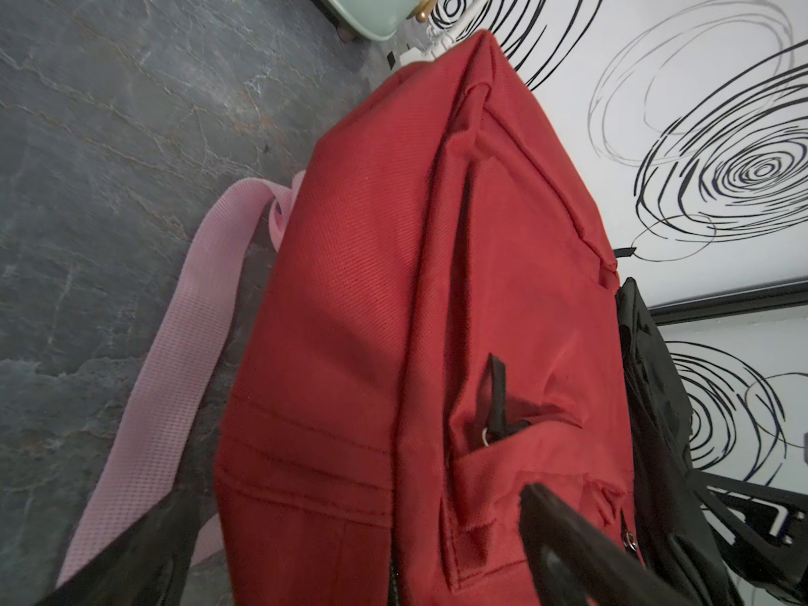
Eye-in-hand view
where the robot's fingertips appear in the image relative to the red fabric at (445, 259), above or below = Below.
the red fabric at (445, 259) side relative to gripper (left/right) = Right.
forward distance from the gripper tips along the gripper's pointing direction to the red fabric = 7 centimetres.
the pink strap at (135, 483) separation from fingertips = 8 centimetres.
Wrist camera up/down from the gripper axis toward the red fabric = Up.
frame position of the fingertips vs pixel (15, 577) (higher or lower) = Higher.
